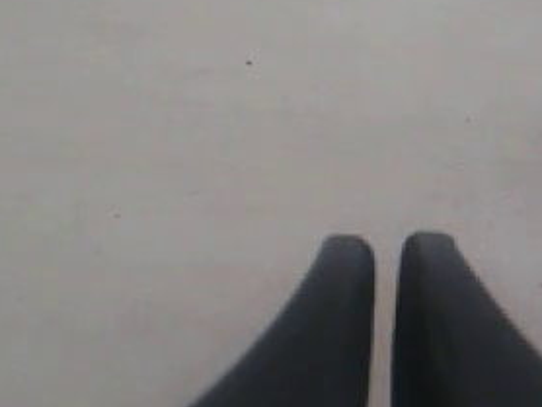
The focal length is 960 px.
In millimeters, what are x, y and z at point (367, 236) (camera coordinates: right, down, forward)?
(39, 13, 387)

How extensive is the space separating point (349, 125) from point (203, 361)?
0.495 feet

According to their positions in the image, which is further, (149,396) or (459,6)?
(459,6)

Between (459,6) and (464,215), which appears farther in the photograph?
(459,6)

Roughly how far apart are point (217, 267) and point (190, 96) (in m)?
0.112

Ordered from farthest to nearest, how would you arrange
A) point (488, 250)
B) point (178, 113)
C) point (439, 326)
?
point (178, 113) → point (488, 250) → point (439, 326)

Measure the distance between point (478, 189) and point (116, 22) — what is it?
208mm

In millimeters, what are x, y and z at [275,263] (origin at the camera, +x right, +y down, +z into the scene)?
(2, 23, 373)

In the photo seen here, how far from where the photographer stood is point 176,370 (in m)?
0.333

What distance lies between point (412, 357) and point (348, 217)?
0.985ft

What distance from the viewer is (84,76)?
460mm

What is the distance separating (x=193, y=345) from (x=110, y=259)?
5.1 cm

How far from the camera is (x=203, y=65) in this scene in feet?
1.557

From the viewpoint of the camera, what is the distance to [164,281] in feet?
1.195

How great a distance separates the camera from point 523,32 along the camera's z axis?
52.7cm

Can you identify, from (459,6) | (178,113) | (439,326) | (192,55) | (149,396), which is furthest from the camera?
(459,6)

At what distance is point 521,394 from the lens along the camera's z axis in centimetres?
7.9

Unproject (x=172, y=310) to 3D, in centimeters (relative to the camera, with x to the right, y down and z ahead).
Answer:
(-3.4, 3.7, 35.3)

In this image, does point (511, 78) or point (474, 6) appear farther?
point (474, 6)

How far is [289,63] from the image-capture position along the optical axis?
1.582 feet

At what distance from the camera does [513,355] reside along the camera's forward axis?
0.086 metres

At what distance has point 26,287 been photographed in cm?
35.8
